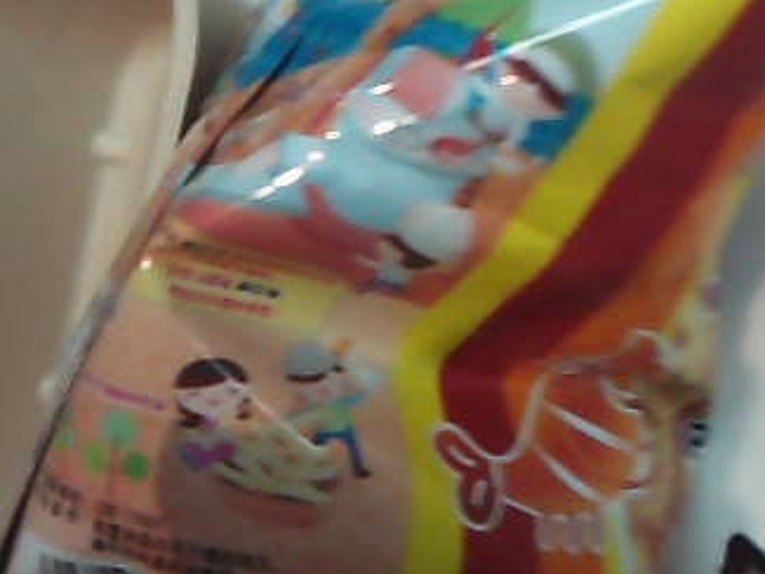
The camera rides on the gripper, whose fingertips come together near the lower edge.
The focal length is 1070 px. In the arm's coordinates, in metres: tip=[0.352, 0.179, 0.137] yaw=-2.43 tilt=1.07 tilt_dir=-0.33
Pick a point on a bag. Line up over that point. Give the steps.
Bag: pixel (493, 337)
Where the gripper would land: (643, 546)
Offset right in the image ≈ -0.005 m
Offset up in the image ≈ 0.024 m
Image right, in the arm's axes = (cos(yaw), sin(yaw)) = (cos(-2.43), sin(-2.43)) = (-0.757, -0.653)
Image up, in the arm's axes = (-sin(yaw), cos(yaw)) = (0.653, -0.757)
Move = offset right · image right + offset up · image up = -0.005 · (-0.757, -0.653) + 0.024 · (0.653, -0.757) = (0.019, -0.015) m
Target = tip + move = (0.352, 0.179) + (0.019, -0.015) = (0.371, 0.164) m
Length of the move = √(0.019² + (-0.015)²) = 0.024 m
Lined up to begin with (within 0.02 m)? 0.024 ≥ 0.02, so no
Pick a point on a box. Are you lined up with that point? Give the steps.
Box: pixel (10, 292)
Where the gripper would land: (643, 546)
Offset right in the image ≈ -0.193 m
Offset up in the image ≈ 0.054 m
Image right, in the arm's axes = (cos(yaw), sin(yaw)) = (cos(-2.43), sin(-2.43)) = (-0.757, -0.653)
Image up, in the arm's axes = (-sin(yaw), cos(yaw)) = (0.653, -0.757)
Move = offset right · image right + offset up · image up = -0.193 · (-0.757, -0.653) + 0.054 · (0.653, -0.757) = (0.181, 0.085) m
Target = tip + move = (0.352, 0.179) + (0.181, 0.085) = (0.533, 0.264) m
Length of the move = √(0.181² + 0.085²) = 0.200 m
Lined up (within 0.02 m)? 0.200 ≥ 0.02, so no
